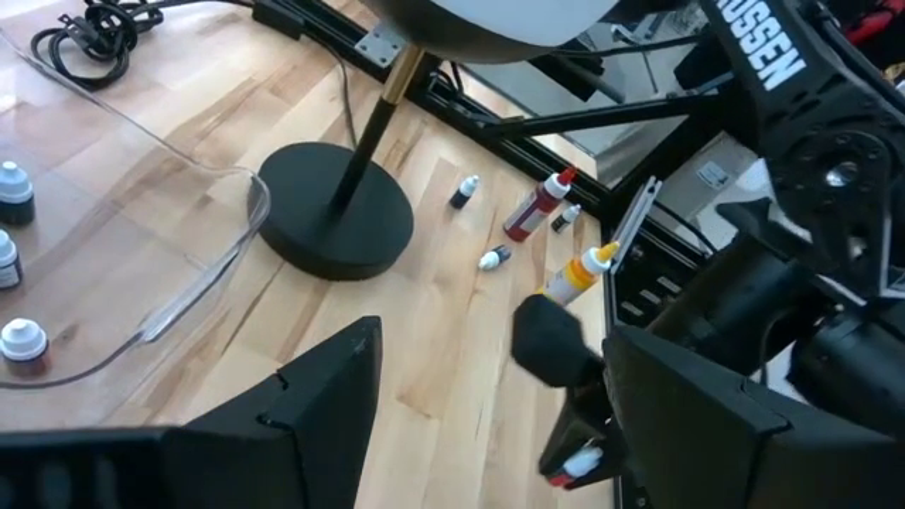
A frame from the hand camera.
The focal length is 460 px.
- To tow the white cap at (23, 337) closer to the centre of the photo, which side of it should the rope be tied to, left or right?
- right
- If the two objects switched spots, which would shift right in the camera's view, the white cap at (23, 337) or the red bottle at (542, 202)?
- the white cap
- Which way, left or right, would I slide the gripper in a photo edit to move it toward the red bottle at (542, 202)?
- right
